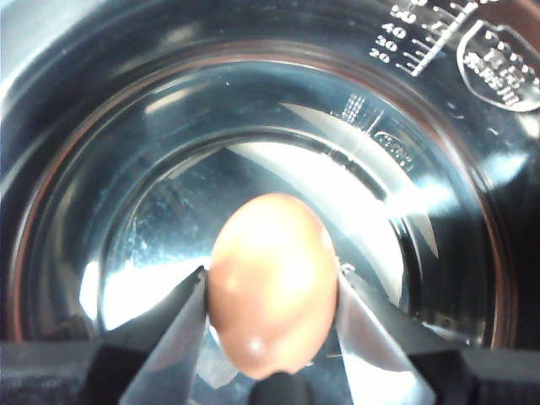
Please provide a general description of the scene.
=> A gripper holds a brownish-orange egg above a shiny, round metal container. The interior of the container reflects bright light and bears numbered markings along its wall.
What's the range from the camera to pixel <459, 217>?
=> 144 millimeters
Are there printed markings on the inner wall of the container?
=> Yes, there are.
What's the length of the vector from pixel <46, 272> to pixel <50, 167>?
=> 42 millimeters
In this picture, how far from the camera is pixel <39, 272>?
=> 135 millimeters
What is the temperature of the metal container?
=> The temperature of the container cannot be determined from the photo.
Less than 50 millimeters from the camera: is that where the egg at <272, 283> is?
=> no
